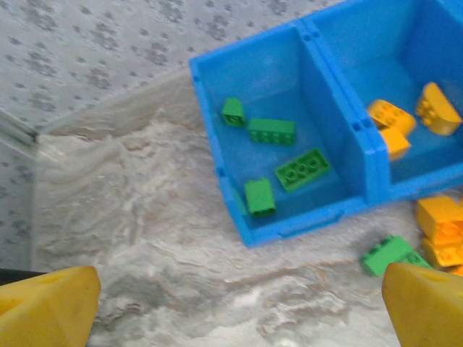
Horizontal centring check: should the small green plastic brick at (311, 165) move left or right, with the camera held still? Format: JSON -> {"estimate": "left"}
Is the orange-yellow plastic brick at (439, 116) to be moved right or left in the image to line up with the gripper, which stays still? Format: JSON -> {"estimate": "left"}
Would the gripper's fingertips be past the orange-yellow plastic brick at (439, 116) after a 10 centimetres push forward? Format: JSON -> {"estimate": false}
